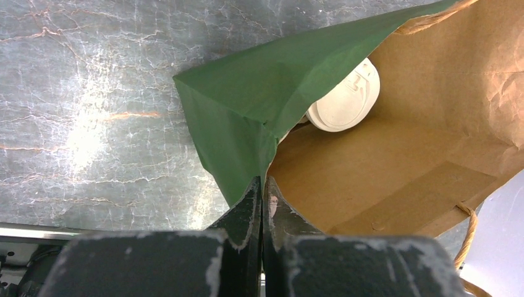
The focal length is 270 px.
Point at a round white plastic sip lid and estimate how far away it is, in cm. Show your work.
Position in the image: (343, 107)
Edges: (319, 128), (378, 76)
Apparent size = sqrt((378 - 319)**2 + (128 - 76)**2) = 79 px
Real size ~ 7.9 cm
Distance = focal length * real size / apparent size = 270 * 7.9 / 79 = 27.0 cm
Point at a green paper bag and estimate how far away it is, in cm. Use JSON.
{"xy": [377, 179], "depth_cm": 23.8}
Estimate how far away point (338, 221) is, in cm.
20.5
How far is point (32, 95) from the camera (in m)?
0.28
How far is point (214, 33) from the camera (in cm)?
33.2
